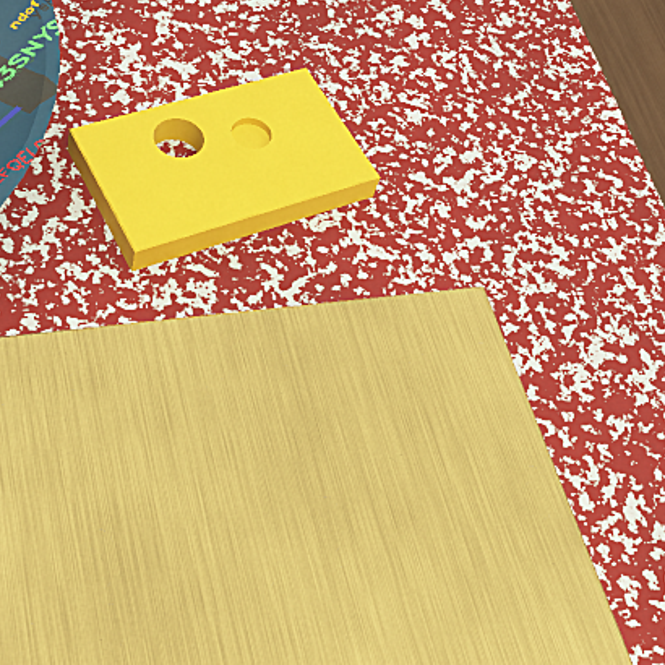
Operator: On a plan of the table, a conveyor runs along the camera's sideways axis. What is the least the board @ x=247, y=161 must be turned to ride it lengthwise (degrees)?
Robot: 29
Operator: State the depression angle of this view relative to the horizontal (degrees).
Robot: 55
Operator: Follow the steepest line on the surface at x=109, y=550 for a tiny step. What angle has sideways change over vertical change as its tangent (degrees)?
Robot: 90
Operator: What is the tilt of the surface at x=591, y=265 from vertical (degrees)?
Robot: 90
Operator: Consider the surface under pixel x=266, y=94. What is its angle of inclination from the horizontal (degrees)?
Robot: 0
